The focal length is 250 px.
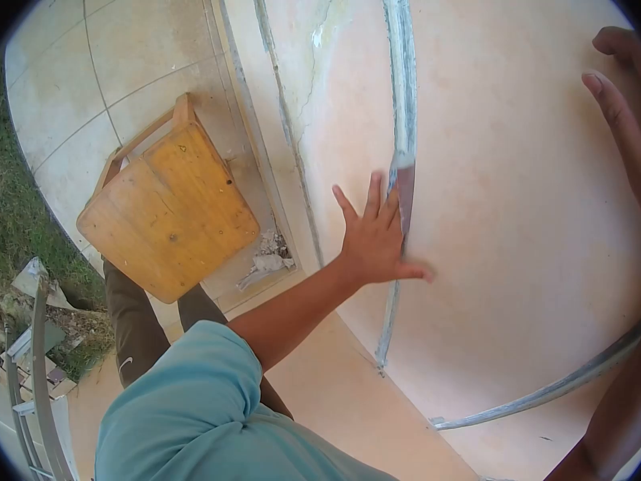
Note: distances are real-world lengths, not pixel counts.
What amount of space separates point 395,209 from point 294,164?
14.75 inches

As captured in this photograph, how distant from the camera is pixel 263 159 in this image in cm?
82.0

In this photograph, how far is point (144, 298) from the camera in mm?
607

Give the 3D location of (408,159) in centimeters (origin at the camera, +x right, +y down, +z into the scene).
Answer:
(11.1, -10.3, 28.7)

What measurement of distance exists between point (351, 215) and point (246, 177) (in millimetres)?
679

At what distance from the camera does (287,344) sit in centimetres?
32.8

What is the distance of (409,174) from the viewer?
27.3 cm

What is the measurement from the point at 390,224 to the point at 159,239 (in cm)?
39.4

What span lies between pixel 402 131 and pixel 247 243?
1.204 feet

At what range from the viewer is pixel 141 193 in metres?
0.319

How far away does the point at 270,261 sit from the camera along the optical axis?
1.154 meters

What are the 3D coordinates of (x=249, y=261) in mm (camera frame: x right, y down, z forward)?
(-339, 96, 1143)

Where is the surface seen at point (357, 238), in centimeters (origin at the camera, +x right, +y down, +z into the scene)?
(5.4, -0.2, 35.8)

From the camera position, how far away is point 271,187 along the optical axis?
92.0cm

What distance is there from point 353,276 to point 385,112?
22.1cm

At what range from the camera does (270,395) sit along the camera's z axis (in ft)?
1.667

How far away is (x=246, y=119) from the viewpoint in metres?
0.741
